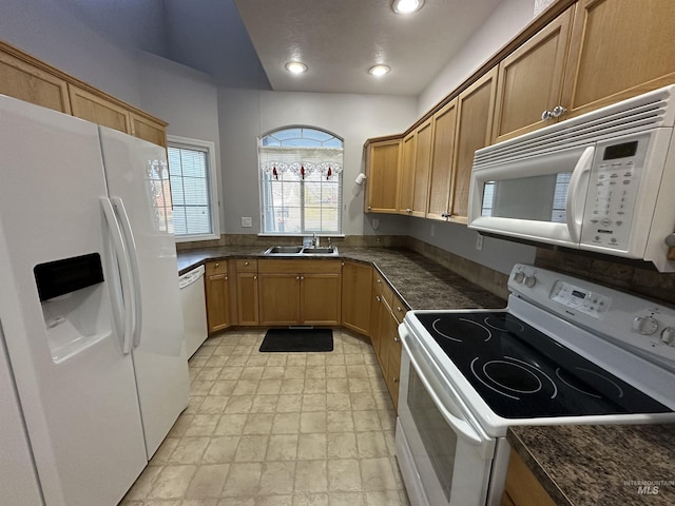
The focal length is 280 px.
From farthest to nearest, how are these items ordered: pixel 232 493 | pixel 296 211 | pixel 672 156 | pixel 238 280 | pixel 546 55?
pixel 296 211, pixel 238 280, pixel 232 493, pixel 546 55, pixel 672 156

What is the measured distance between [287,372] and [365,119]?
299 cm

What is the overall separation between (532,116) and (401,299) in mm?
1111

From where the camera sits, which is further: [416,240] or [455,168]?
[416,240]

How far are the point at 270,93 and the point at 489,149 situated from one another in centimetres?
294

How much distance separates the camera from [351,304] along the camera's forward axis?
120 inches

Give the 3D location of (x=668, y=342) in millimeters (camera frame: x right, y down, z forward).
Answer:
(940, 253, 788)

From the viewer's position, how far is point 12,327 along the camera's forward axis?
0.88 m

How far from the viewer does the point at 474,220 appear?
4.60ft

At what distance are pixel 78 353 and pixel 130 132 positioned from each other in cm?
187

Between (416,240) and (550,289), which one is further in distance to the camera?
(416,240)

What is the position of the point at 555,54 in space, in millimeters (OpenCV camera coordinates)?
(802, -732, 1021)

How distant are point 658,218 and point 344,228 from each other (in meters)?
3.08

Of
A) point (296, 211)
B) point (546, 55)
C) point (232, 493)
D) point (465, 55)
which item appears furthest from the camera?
point (296, 211)

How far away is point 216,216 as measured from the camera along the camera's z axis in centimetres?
346

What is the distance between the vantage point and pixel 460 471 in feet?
2.80

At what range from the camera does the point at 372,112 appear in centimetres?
343

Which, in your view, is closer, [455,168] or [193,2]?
[455,168]

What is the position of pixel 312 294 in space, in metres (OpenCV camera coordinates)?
(-0.28, 0.46, 3.09)

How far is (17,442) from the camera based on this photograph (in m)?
0.91

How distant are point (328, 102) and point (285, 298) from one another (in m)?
2.42

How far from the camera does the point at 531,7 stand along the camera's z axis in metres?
1.55

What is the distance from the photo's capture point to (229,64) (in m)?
3.23
